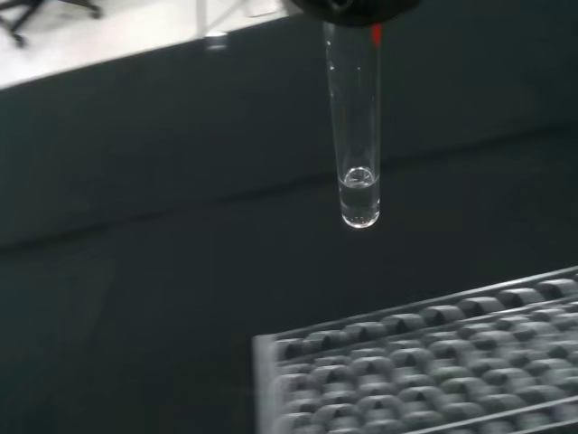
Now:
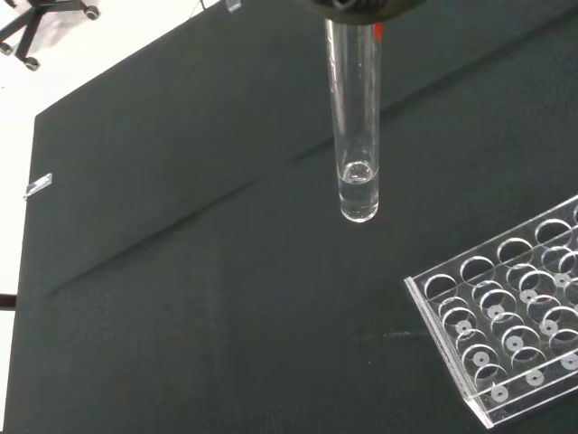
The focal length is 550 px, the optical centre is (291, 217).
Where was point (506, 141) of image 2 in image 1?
[403, 237]
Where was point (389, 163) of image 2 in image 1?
[299, 227]
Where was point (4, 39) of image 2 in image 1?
[1, 11]
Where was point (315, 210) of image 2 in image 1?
[220, 251]
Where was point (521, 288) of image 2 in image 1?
[369, 372]
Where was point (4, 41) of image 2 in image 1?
[1, 13]
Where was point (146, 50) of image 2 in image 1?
[120, 61]
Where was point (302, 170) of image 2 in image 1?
[221, 211]
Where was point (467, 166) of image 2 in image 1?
[364, 250]
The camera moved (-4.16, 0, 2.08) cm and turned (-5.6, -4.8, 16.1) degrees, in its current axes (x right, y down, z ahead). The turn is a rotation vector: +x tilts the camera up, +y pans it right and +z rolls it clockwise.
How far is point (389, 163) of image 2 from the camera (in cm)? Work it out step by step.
Match in image 1: (299, 227)
Lens distortion: small
Without the rotation = (299, 227) rotated by (5.6, 4.8, -16.1) degrees = (340, 165)
Parallax in x = 340 - 389 = -49 px
Pixels from centre = 340 - 291 = 49 px
Depth = (focal length · move right - pixels from centre · move ahead) / parallax = (550 · (-4.16) - 49 · 2.08) / (-49) = (-2288 - 101.92) / (-49) = -2389.92 / (-49) = 48.8 cm
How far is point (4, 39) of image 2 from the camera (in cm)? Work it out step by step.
Match in image 1: (1, 11)
Lens distortion: small
Without the rotation = (1, 11) rotated by (5.6, 4.8, -16.1) degrees = (-3, 42)
Parallax in x = -3 - 4 = -7 px, too small to triangulate
Estimated depth ≈ 268.5 cm
